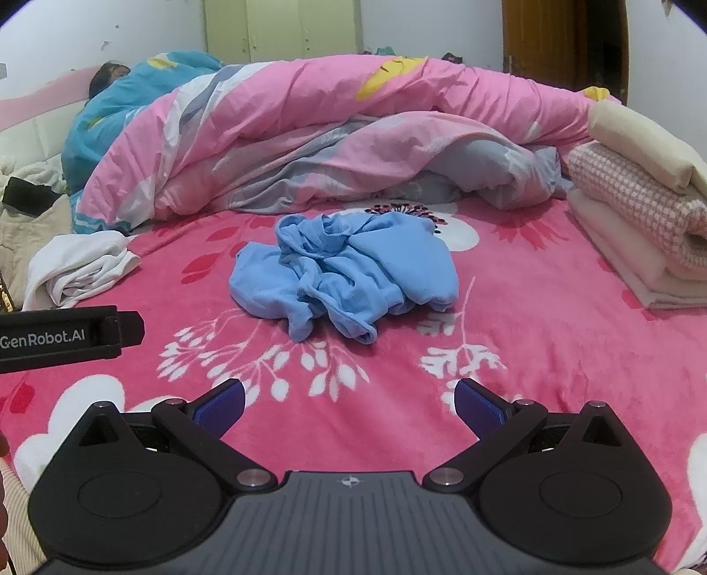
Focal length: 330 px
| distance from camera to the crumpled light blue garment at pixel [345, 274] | 286 mm |
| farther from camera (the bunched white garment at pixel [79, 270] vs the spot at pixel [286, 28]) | the spot at pixel [286, 28] |
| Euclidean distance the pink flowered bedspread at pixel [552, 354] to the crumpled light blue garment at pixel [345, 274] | 197 mm |
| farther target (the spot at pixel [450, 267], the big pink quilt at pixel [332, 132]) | the big pink quilt at pixel [332, 132] |
